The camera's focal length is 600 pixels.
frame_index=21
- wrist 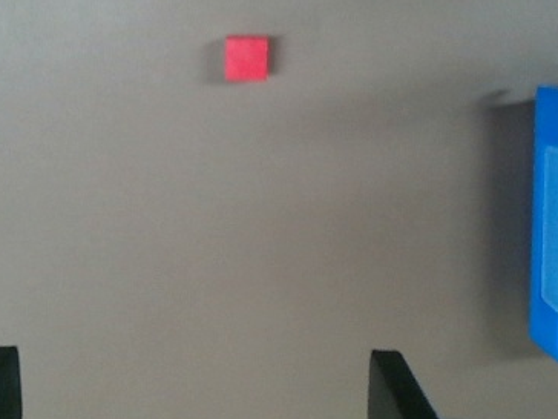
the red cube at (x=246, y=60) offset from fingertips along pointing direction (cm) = 35
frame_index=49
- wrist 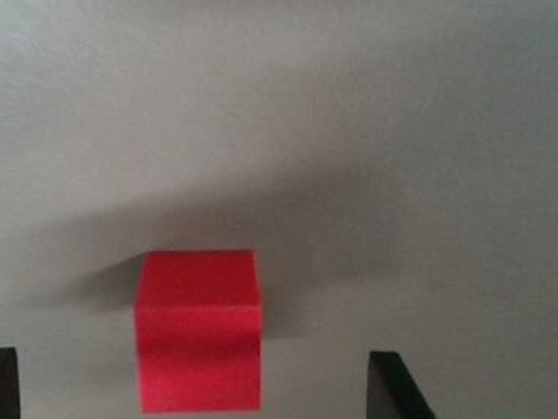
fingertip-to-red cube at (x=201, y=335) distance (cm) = 2
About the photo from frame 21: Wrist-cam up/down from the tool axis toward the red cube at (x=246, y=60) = up
